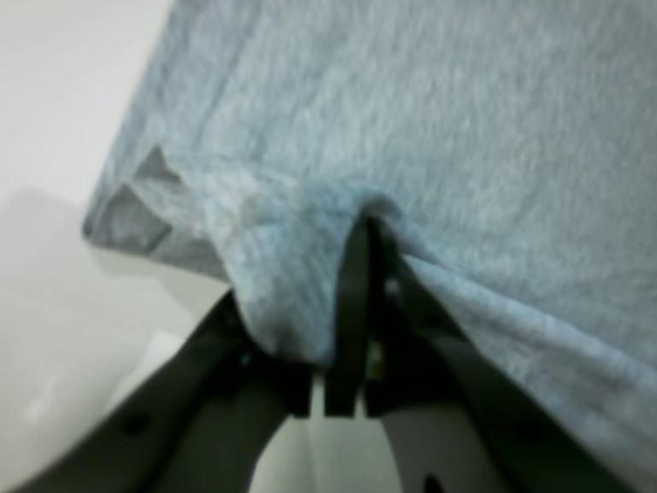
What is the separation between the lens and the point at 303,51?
176mm

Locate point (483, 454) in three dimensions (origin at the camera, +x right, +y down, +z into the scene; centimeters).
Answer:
(2.0, 2.8, 5.9)

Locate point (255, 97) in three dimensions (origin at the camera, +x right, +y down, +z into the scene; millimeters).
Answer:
(-25, -51, 163)

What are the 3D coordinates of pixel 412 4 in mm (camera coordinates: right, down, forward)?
(36, -102, 201)

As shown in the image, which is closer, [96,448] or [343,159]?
[96,448]

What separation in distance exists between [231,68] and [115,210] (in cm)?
6.2

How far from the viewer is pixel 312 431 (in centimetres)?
19.2

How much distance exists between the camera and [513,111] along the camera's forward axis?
0.694ft

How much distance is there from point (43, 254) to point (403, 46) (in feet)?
0.511

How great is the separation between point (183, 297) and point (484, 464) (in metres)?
0.131

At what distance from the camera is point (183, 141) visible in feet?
0.518

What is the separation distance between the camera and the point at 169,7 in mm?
162

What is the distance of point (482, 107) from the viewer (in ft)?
0.674

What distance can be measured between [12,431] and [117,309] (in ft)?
0.158

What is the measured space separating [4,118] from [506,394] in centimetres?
15.6

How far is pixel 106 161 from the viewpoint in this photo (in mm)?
155

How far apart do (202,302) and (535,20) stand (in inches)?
8.05

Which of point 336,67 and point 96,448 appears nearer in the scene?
point 96,448

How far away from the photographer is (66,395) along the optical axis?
15.2 centimetres

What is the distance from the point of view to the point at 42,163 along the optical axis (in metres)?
0.147

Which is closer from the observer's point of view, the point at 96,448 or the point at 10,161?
the point at 96,448
